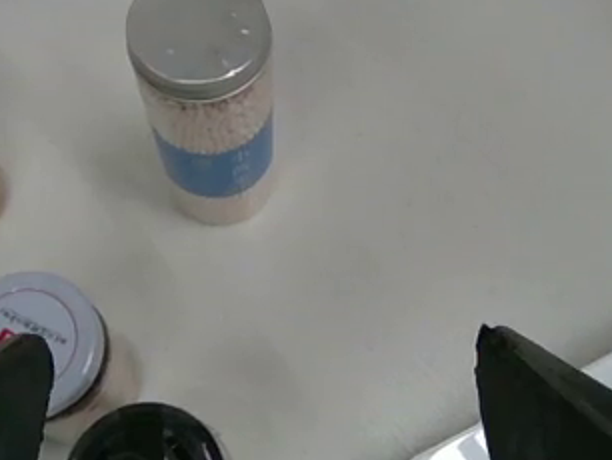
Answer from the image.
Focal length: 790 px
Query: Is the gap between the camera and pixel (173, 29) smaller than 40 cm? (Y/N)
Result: Y
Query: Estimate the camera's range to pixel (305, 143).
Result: 45.8 cm
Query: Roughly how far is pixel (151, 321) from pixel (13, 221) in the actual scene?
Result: 9.9 cm
